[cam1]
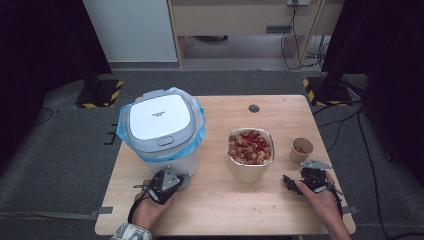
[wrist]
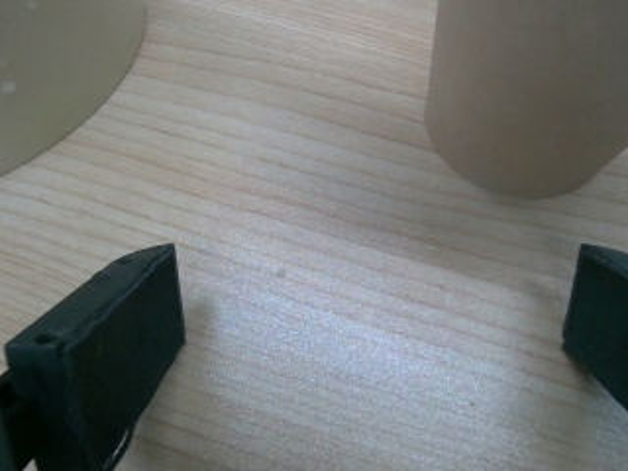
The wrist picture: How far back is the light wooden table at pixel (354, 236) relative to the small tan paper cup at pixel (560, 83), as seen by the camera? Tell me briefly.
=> 3.7 centimetres.
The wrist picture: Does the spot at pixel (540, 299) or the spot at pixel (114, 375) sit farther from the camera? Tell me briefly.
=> The spot at pixel (540, 299) is the farther one.
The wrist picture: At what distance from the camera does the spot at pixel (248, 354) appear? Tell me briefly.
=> Approximately 10.0 centimetres.
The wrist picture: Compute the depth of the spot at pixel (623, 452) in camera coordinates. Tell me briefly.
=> Somewhere near 8.7 centimetres.
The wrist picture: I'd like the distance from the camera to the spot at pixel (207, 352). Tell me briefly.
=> I'd estimate 10.1 centimetres.
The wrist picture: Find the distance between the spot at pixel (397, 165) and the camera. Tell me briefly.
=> Approximately 12.1 centimetres.
